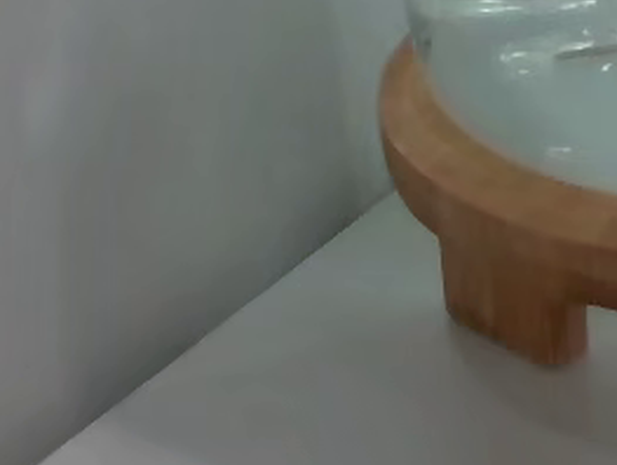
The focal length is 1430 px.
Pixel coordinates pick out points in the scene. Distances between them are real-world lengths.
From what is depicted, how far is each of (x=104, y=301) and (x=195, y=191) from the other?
0.041 meters

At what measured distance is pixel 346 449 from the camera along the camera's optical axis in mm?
347

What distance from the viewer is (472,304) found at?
0.377 metres

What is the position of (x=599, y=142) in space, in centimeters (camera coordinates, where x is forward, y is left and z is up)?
(23.2, -4.8, 1.5)

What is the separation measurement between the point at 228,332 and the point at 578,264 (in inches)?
7.51

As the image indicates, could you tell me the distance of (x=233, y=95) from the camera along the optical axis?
40.2 cm

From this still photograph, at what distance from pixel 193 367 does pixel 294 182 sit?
73 mm

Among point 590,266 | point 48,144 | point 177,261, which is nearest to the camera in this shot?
point 590,266

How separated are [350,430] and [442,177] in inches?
4.86

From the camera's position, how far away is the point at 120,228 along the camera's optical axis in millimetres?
380

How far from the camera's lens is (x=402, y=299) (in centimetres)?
40.1

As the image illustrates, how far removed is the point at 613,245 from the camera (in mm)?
216

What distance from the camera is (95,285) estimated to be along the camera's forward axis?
377 mm

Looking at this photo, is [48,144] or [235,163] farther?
[235,163]

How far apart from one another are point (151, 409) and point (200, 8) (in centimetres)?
10.7

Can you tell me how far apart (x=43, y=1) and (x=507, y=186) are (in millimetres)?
151

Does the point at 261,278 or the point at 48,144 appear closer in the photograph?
the point at 48,144

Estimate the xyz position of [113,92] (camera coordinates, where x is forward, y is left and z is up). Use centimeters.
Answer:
(36.7, 4.9, 3.6)

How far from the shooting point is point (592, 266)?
0.718 ft

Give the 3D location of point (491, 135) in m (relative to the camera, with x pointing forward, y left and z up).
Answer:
(0.248, -0.032, 0.017)

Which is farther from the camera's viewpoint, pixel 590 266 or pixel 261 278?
pixel 261 278

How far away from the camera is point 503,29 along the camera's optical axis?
9.55 inches

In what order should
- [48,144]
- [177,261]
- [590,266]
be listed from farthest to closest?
[177,261] > [48,144] > [590,266]
